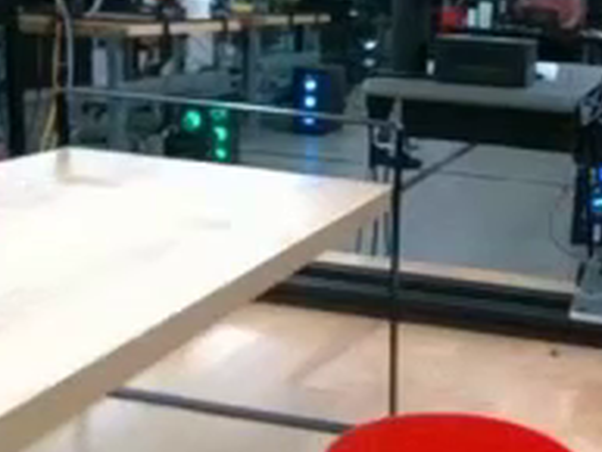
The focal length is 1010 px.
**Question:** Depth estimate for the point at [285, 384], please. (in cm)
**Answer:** 65.0 centimeters

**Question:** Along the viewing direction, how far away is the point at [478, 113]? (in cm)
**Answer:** 115.4 centimeters

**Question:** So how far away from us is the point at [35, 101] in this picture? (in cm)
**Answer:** 473.5 centimeters

